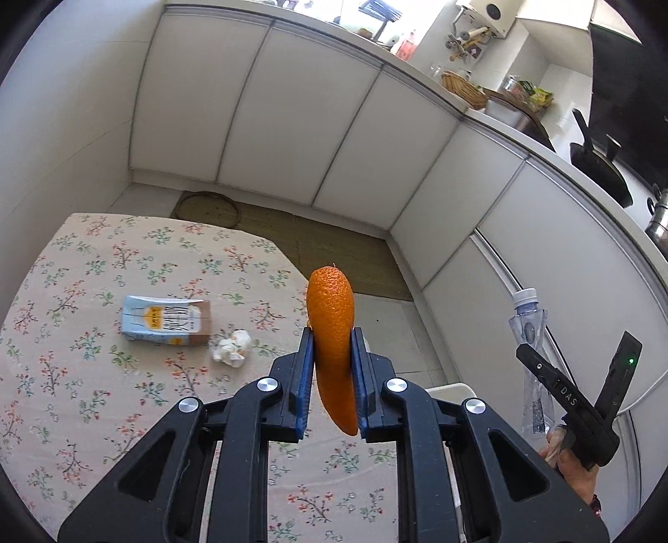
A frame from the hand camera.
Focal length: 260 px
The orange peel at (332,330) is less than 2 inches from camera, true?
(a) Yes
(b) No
b
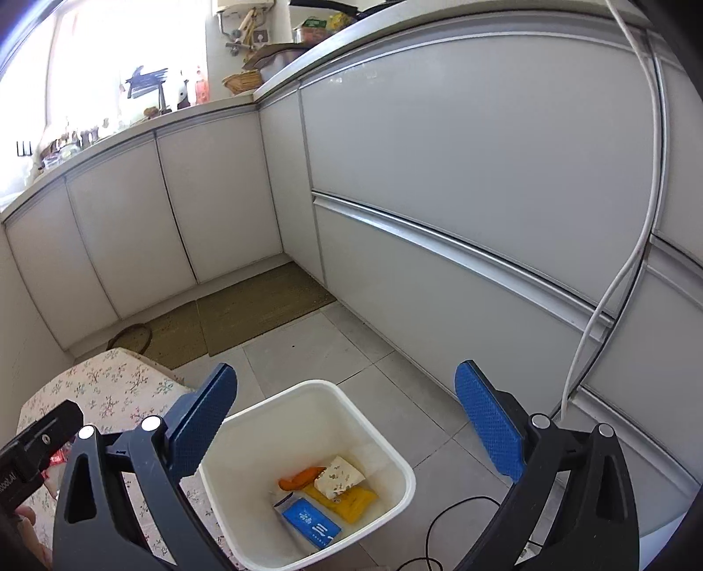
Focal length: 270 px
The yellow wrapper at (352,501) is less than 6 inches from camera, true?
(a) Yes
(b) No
b
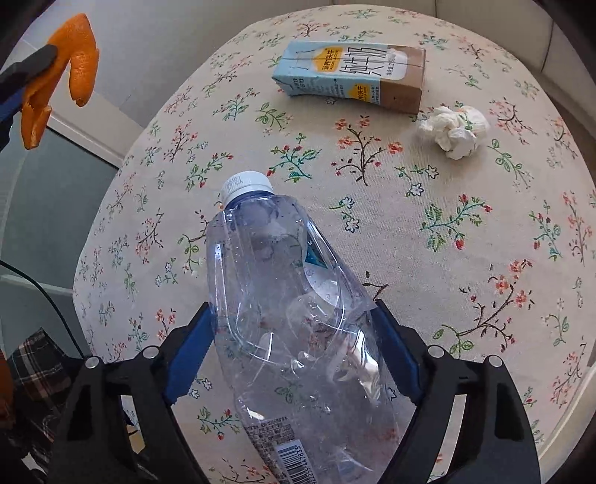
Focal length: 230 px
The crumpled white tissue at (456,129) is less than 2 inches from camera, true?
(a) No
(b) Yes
a
